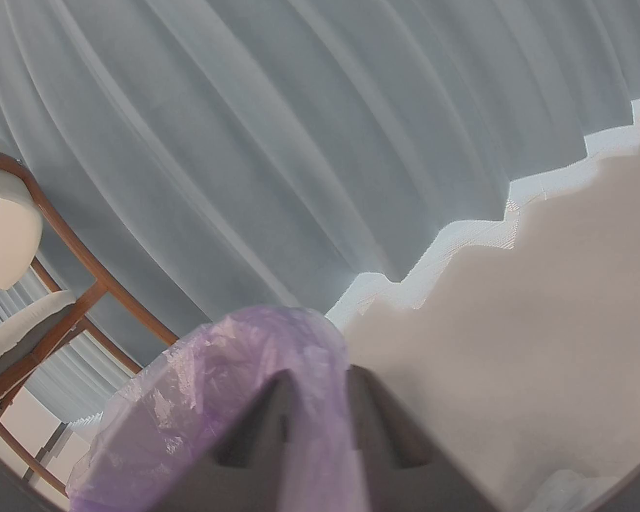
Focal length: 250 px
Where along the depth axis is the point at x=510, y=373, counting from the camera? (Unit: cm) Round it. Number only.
23
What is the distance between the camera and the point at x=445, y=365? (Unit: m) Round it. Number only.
0.30
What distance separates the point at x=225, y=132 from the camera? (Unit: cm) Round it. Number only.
43
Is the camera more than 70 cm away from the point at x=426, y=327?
no
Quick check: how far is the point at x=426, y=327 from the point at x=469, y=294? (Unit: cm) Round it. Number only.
8
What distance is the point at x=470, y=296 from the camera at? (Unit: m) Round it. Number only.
0.35
